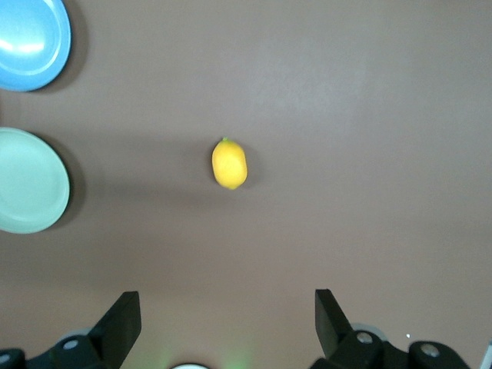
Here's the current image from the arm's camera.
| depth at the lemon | 51.0 cm. |
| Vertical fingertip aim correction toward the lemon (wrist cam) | Up. |
